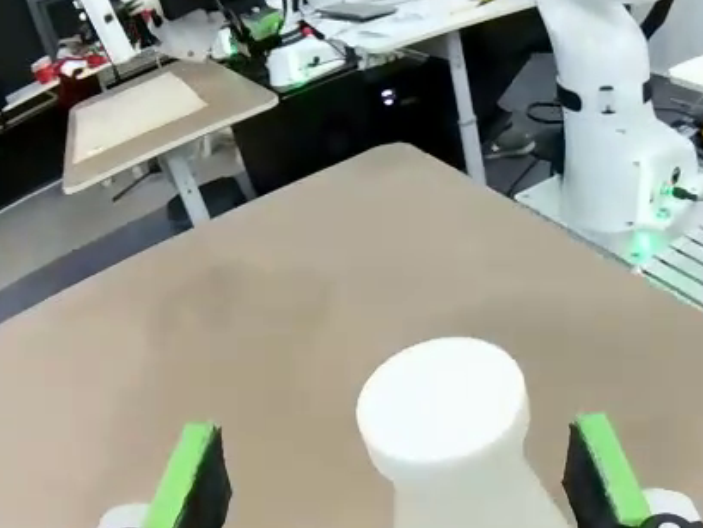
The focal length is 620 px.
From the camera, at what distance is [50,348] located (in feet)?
2.007

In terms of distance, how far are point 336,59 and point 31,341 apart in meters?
1.330

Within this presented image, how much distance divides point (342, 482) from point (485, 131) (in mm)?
2322

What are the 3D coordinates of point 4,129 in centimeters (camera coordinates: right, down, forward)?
(-240.2, -90.6, 376.0)

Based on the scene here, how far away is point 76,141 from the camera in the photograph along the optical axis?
185.1 centimetres

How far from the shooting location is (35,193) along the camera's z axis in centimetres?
413.3

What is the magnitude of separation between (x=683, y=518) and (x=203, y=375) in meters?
0.448

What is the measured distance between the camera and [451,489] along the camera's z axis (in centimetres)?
16.1

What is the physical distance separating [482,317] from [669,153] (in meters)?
0.408

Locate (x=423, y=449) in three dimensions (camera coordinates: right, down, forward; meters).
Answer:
(0.019, 0.050, 0.163)

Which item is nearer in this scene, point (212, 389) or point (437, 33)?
point (212, 389)

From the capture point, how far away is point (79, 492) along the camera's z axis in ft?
1.366

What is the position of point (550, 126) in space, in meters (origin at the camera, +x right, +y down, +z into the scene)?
(0.894, -0.623, 2.662)

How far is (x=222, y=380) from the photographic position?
48.6cm

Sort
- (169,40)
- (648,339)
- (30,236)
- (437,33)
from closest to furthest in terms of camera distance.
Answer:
(648,339)
(169,40)
(437,33)
(30,236)

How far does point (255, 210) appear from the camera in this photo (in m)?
0.742

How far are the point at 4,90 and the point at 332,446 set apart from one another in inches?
167.98

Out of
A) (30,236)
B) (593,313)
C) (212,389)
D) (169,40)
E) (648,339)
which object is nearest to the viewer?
(648,339)

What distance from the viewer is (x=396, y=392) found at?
18.5cm

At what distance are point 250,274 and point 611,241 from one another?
0.425 metres

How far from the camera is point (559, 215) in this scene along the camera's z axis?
0.778 m

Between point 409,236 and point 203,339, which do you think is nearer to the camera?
point 203,339

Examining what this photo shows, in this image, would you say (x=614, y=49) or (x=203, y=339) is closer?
(x=203, y=339)
